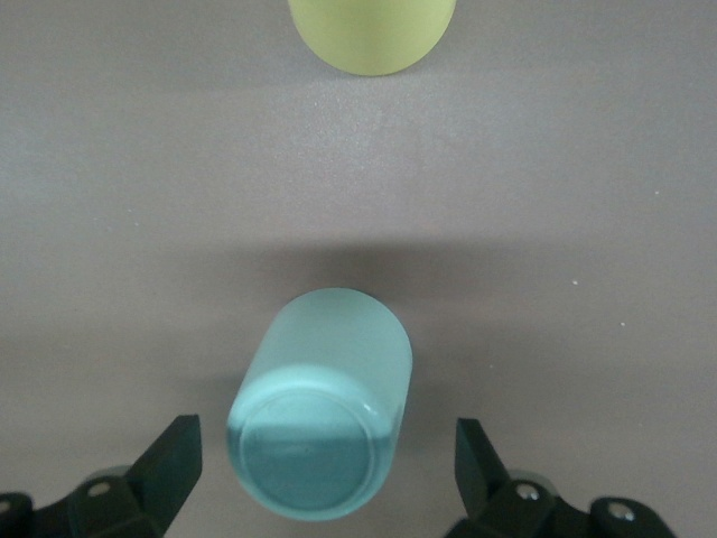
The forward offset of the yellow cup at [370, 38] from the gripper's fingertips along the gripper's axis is 18mm.
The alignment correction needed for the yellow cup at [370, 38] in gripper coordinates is 14mm to the right and 148mm up.
